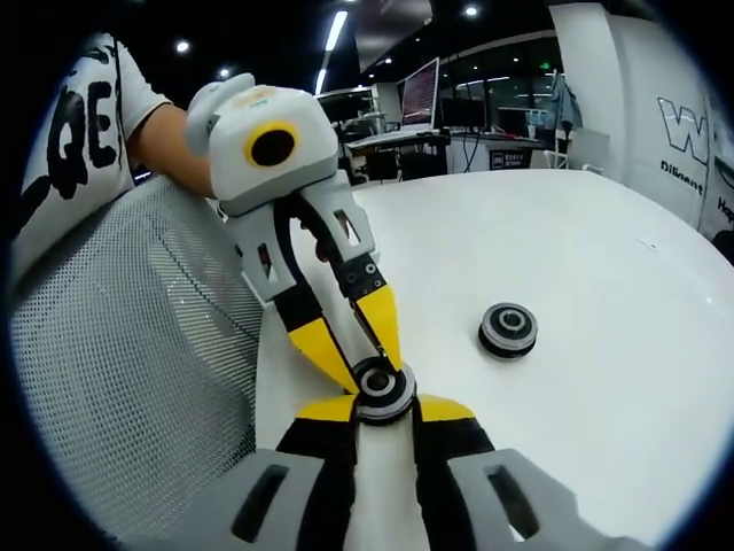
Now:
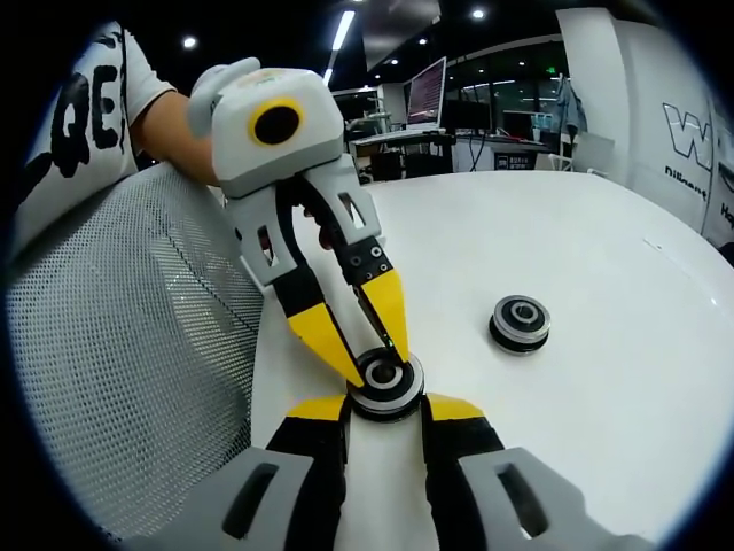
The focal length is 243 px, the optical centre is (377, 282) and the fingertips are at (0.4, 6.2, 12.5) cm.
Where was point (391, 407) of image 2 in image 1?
[384, 412]
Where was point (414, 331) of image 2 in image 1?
[406, 338]
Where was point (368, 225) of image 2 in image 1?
[363, 242]
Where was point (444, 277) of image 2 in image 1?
[436, 283]
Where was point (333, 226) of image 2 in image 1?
[329, 243]
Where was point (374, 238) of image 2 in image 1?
[368, 255]
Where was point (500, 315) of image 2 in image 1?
[489, 322]
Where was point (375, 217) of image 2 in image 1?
[369, 234]
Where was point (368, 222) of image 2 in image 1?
[363, 238]
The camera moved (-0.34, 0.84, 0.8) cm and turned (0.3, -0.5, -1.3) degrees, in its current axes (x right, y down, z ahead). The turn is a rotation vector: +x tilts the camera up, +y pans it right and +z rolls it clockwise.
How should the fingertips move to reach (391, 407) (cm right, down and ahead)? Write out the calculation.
Same point in image 1: (384, 412)
Lens distortion: small
With the camera's turn undone = (384, 412) rotated by (-0.3, 0.5, 1.3) degrees = (383, 414)
Disparity in x = 383 - 391 = -8 px, too small to triangulate
Depth by eye ≈ 10.8 cm
Right of the camera ≈ 0.7 cm
Down from the camera ≈ 6.1 cm
From the fingertips = (right, down, depth) - fingertips = (0.7, 6.1, 10.8) - (0.4, 6.2, 12.5) = (0.3, -0.1, -1.7) cm
Between the fingers? yes
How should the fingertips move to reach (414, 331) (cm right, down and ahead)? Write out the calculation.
Same point in image 1: (406, 338)
Lens distortion: small
With the camera's turn undone = (406, 338) rotated by (-0.3, 0.5, 1.3) degrees = (407, 340)
Disparity in y = 340 - 331 = 9 px, too small to triangulate
Depth by eye ≈ 16.8 cm
Right of the camera = (x - centre x) * depth / focal length = (414 - 377) * 16.8 / 243 = 2.6 cm
Down from the camera = (y - centre y) * depth / focal length = (331 - 282) * 16.8 / 243 = 3.4 cm
From the fingertips = (right, down, depth) - fingertips = (2.6, 3.4, 16.8) - (0.4, 6.2, 12.5) = (2.2, -2.8, 4.3) cm
Between the fingers? no
